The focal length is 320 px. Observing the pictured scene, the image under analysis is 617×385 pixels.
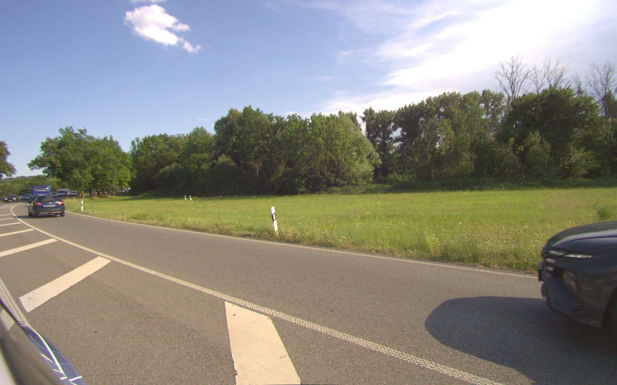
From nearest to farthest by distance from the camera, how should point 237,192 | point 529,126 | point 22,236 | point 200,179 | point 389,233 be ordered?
1. point 389,233
2. point 22,236
3. point 529,126
4. point 237,192
5. point 200,179

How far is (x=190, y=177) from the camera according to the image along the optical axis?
7286cm

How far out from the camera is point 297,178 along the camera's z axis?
54.4 metres

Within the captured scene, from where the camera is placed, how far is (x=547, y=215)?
11927mm

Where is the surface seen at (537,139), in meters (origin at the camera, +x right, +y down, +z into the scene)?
(27.20, -5.92, 37.33)

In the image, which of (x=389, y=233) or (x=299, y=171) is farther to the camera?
(x=299, y=171)

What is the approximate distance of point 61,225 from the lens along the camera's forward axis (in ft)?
54.4

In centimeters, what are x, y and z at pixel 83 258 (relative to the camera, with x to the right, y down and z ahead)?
(-526, 156, 763)

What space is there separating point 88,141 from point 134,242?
74417mm

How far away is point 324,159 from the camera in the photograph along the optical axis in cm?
5434

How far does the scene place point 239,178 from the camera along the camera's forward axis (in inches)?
2497

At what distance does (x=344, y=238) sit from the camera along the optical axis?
9.15 metres

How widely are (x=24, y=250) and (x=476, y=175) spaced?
51928 mm

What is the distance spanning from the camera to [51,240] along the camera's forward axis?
1109cm

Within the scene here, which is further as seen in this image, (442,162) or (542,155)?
(442,162)

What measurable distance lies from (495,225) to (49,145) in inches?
3201

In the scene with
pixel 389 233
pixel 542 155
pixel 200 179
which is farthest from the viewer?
pixel 200 179

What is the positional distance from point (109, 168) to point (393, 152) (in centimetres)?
6050

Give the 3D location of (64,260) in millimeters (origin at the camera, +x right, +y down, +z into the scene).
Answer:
(-5565, 1554, 7461)

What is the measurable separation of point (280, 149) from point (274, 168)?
5310 millimetres

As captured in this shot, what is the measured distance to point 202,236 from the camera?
1112 cm

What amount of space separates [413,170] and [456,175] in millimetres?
9352

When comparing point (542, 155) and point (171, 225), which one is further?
point (542, 155)
